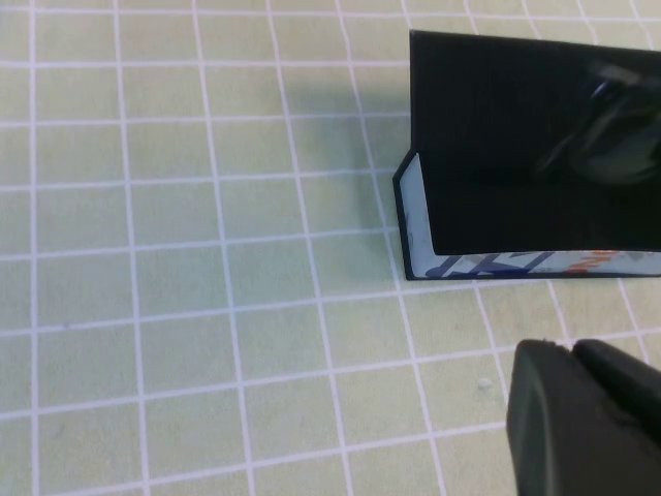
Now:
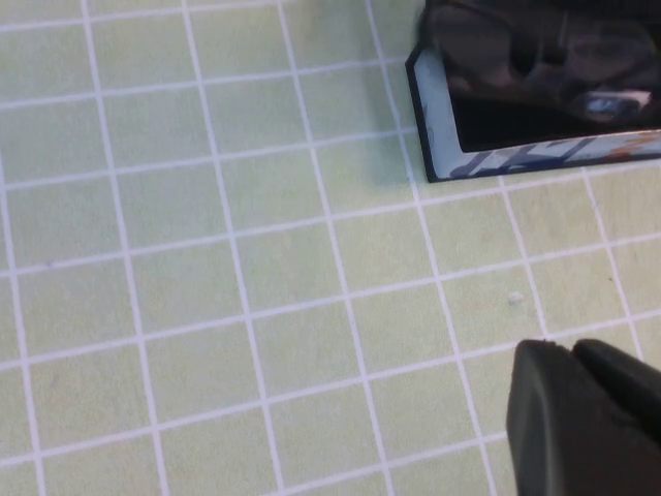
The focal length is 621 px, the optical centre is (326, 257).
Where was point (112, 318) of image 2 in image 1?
[117, 378]
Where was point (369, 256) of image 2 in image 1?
[353, 337]
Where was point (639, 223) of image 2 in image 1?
[597, 324]
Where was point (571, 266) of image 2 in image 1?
hidden
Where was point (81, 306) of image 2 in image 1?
[91, 365]
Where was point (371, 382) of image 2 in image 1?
[349, 454]
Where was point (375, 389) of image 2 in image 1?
[352, 460]
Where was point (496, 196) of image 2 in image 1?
[468, 291]
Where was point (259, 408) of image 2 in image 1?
[244, 471]
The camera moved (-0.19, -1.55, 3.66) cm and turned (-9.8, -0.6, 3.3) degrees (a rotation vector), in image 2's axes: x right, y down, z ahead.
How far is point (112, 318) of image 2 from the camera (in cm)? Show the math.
In image 1: (117, 378)
Lens distortion: small
Without the rotation = (117, 378) rotated by (9.8, 0.6, -3.3) degrees = (132, 281)
Parallax in y = 281 - 318 = -37 px
Pixels from centre = 281 - 257 = 24 px
Depth = (focal length * move down - pixels from centre * move ahead) / parallax = (621 * (-1.55) - 24 * 3.66) / (-37) = (-962.55 - 87.84) / (-37) = -1050.39 / (-37) = 28.4 cm
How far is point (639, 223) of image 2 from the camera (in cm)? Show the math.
In image 1: (597, 324)
Lens distortion: small
Without the rotation = (597, 324) rotated by (9.8, 0.6, -3.3) degrees = (605, 202)
Parallax in x = 605 - 639 = -34 px
Pixels from centre = 605 - 326 = 279 px
Depth = (focal length * move right - pixels from centre * move ahead) / parallax = (621 * (-0.19) - 279 * 3.66) / (-34) = (-117.99 - 1021.14) / (-34) = -1139.13 / (-34) = 33.5 cm
